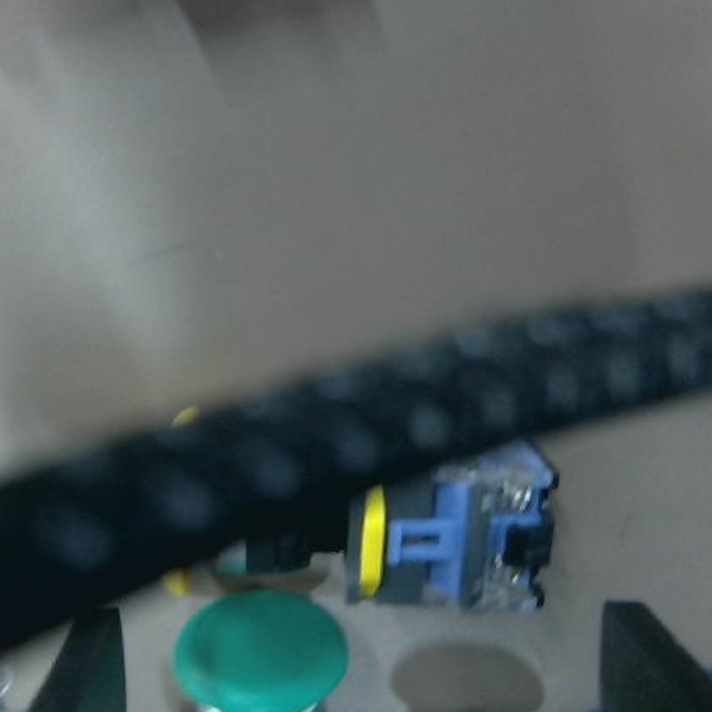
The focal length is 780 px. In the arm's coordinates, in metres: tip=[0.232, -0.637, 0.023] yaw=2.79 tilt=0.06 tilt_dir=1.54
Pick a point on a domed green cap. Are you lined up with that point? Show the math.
Domed green cap: at (262, 653)
Spot straight below the gripper: (343, 555)
Error right in the picture ≈ -0.021 m
Error up in the picture ≈ -0.019 m
Picture right, in the arm's axes = (cos(yaw), sin(yaw)) = (cos(2.79), sin(2.79)) = (-0.939, 0.344)
Picture up, in the arm's axes = (-sin(yaw), cos(yaw)) = (-0.344, -0.939)
Move = error right × picture right + error up × picture up = -0.021 × (-0.939, 0.344) + (-0.019) × (-0.344, -0.939) = (0.026, 0.011) m
Target = tip + move = (0.232, -0.637) + (0.026, 0.011) = (0.258, -0.626) m
Distance to move = √(0.026² + 0.011²) = 0.028 m
Lined up (within 0.02 m)? 0.028 ≥ 0.02, so no
